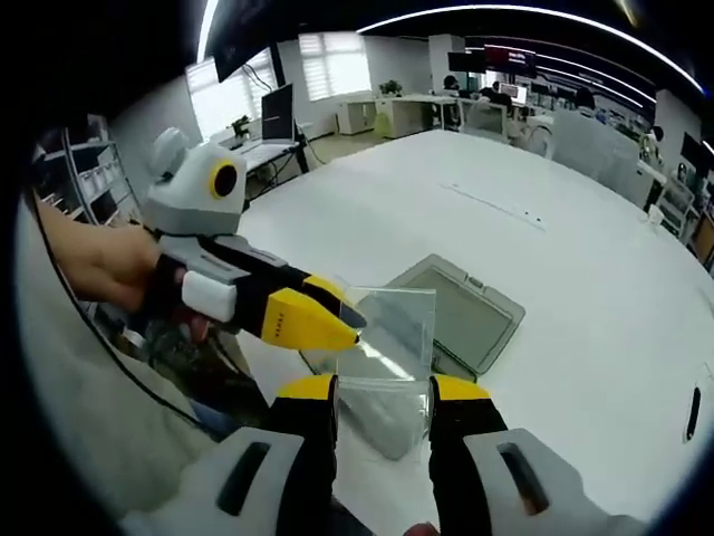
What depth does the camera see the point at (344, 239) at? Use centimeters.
45.8 centimeters

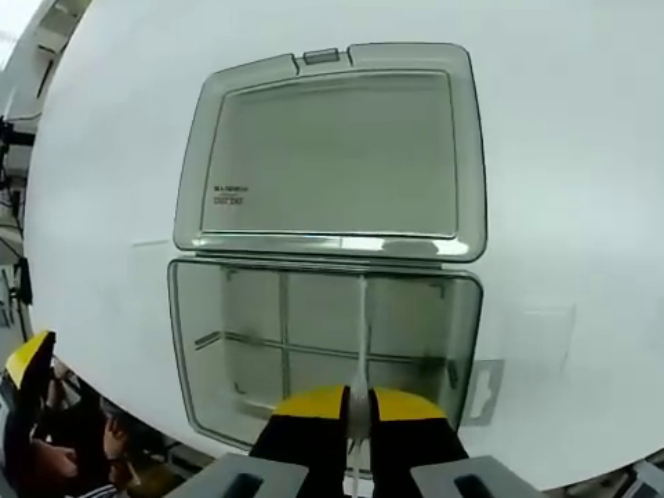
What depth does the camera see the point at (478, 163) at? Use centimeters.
11.8 centimeters

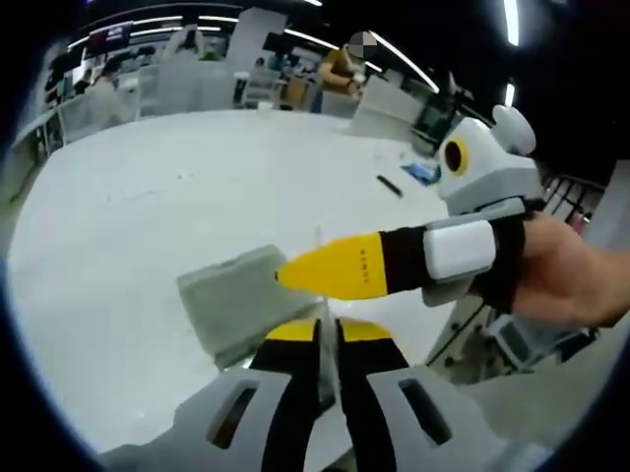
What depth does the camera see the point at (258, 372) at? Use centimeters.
5.9 centimeters

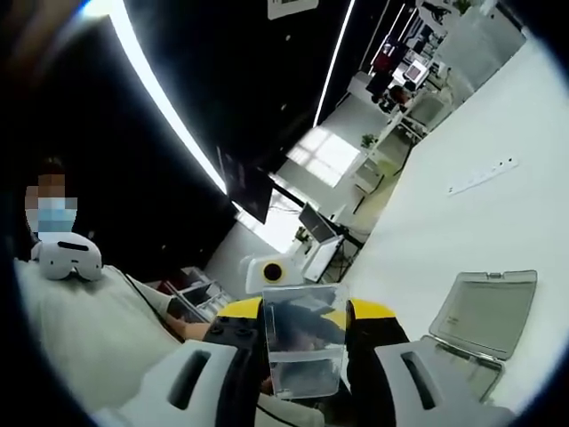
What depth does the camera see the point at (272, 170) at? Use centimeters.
487.5 centimeters

